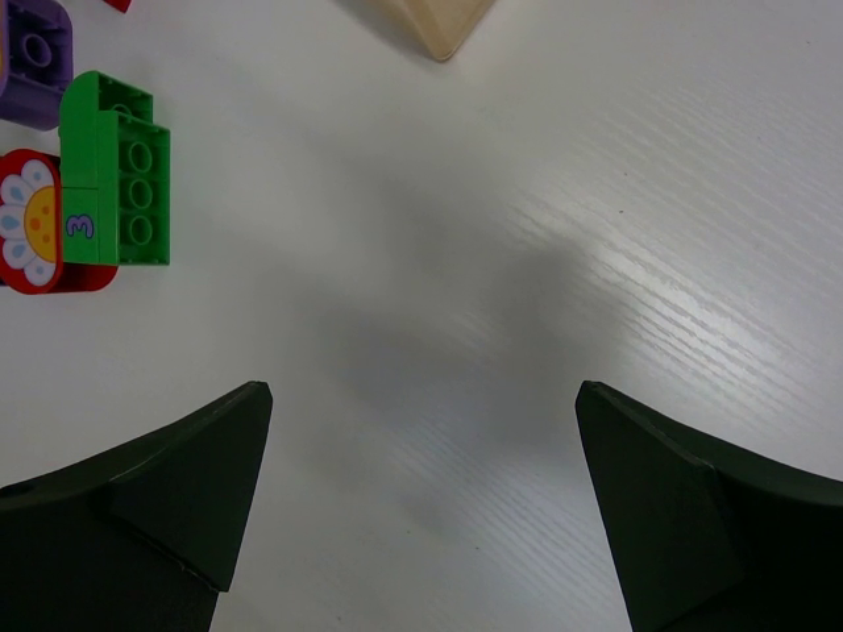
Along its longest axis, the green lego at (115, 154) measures 8 cm.
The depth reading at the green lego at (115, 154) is 21 cm.
